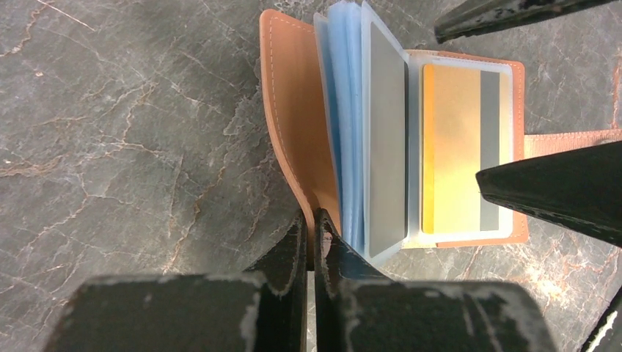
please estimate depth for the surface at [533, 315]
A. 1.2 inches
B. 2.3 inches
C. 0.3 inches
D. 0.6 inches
A.
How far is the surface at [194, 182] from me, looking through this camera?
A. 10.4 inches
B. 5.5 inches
B.
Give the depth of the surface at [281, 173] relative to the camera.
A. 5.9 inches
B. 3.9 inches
A.
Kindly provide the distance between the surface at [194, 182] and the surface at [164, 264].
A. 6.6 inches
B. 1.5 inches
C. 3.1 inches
B.
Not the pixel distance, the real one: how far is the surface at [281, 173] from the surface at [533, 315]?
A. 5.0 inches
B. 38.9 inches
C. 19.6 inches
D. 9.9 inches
A.
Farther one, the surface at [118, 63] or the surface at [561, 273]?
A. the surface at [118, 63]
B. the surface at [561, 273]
B.
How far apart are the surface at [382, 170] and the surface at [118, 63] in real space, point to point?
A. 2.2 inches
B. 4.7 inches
B.
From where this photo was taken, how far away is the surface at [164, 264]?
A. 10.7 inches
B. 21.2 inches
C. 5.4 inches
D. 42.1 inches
C.
